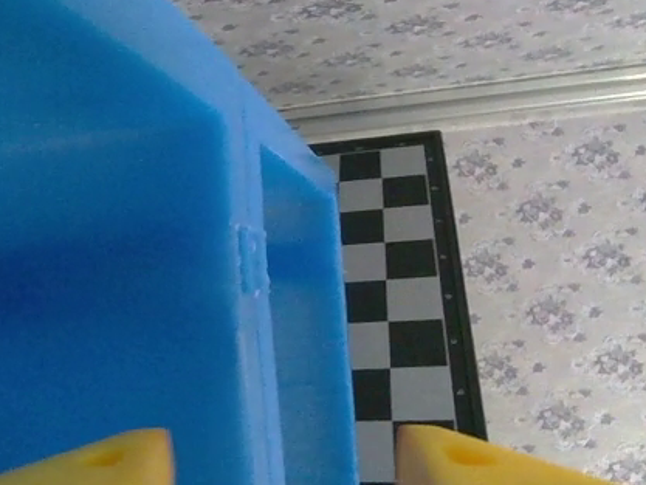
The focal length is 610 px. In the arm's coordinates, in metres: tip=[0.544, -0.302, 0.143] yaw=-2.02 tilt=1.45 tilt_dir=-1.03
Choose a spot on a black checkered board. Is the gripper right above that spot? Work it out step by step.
Black checkered board: at (406, 378)
Going straight down, the gripper lands at: (244, 461)
Offset right in the picture ≈ 0.327 m
Offset up in the picture ≈ 0.111 m
Picture right, in the arm's axes = (cos(yaw), sin(yaw)) = (cos(-2.02), sin(-2.02)) = (-0.434, -0.901)
Picture up, in the arm's axes = (-sin(yaw), cos(yaw)) = (0.901, -0.434)
Move = offset right × picture right + offset up × picture up = 0.327 × (-0.434, -0.901) + 0.111 × (0.901, -0.434) = (-0.042, -0.343) m
New position = tip + move = (0.544, -0.302) + (-0.042, -0.343) = (0.502, -0.645) m
Distance to move = √((-0.042)² + (-0.343)²) = 0.346 m
Lined up (within 0.02 m)? 0.346 ≥ 0.02, so no
